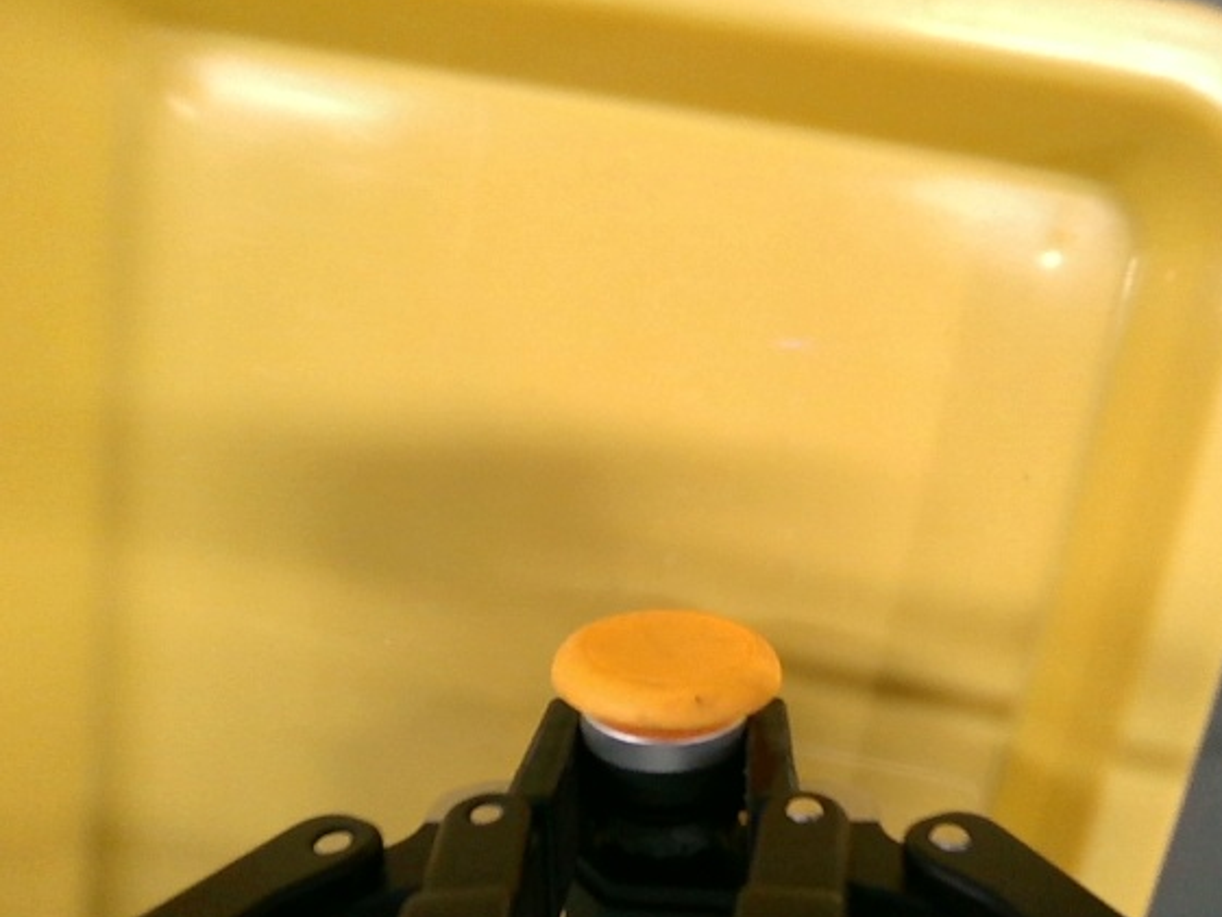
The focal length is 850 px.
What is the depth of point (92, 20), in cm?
17.0
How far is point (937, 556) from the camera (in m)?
0.180
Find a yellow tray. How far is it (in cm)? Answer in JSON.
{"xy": [475, 297], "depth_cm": 18.1}
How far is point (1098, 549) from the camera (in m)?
0.169
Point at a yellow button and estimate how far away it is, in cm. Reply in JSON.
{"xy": [656, 676], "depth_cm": 13.8}
